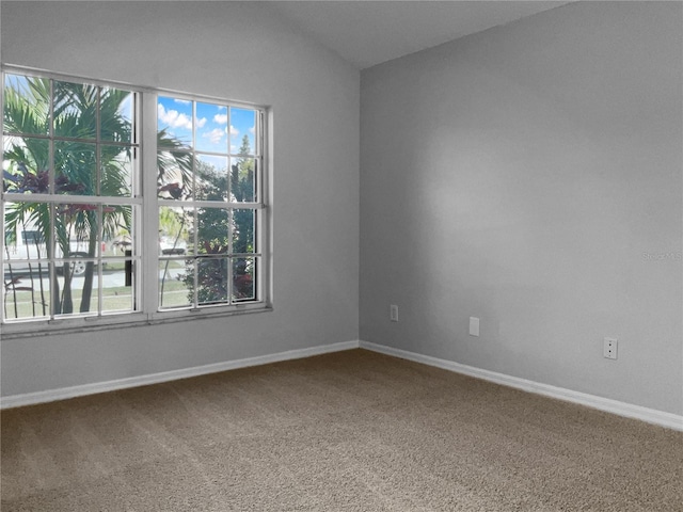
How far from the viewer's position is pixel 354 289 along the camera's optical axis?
16.6 ft

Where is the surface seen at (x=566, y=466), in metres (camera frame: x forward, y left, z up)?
(2.56, -1.01, -0.94)

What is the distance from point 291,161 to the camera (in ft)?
15.1

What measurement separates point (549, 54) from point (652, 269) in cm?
148

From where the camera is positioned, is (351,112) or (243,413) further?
(351,112)

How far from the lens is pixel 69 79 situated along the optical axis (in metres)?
3.59

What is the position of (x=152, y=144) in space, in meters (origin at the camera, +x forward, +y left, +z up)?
(3.90, 1.29, 0.76)

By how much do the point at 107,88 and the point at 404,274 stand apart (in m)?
2.57

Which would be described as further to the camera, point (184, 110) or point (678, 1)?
point (184, 110)

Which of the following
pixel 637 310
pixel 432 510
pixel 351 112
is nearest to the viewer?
pixel 432 510

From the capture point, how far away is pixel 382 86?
477cm

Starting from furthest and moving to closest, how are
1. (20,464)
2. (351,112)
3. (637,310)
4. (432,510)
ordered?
1. (351,112)
2. (637,310)
3. (20,464)
4. (432,510)

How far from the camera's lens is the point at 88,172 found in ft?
12.2

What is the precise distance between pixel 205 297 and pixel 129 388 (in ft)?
2.78

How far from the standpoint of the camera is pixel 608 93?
334cm

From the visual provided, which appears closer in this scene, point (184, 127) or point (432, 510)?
point (432, 510)

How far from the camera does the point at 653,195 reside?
3160 mm

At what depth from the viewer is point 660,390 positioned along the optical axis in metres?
3.16

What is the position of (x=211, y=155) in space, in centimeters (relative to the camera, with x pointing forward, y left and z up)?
(425, 96, 75)

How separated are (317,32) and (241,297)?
86.5 inches

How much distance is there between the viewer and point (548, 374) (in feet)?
12.1

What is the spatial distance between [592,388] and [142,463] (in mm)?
2568

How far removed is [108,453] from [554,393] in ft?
8.61
